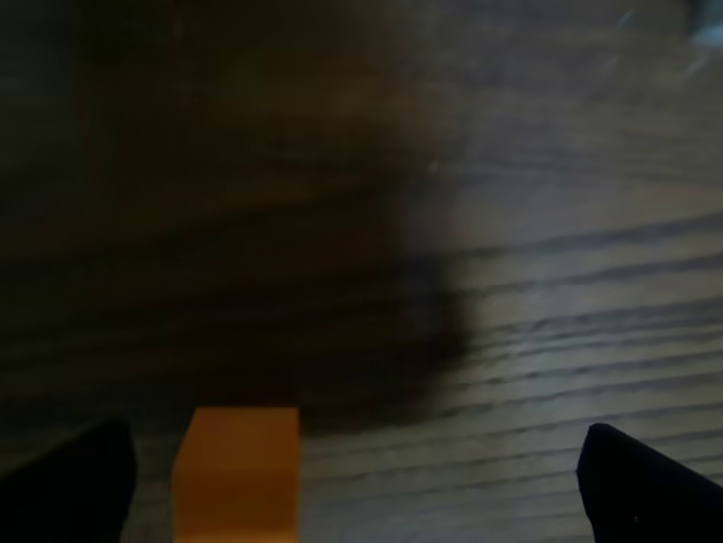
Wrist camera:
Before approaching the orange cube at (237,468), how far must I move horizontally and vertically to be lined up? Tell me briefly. 2.3 cm left and 0.4 cm down should do it.
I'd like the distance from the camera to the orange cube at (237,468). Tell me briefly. Looks like 9.9 cm.
